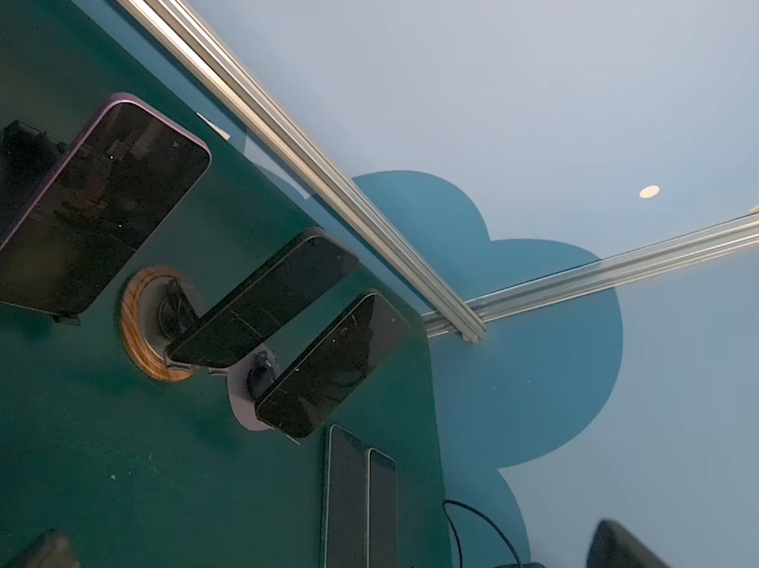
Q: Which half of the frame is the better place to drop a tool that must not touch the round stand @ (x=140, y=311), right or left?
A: right
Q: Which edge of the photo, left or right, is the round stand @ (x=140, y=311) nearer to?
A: left
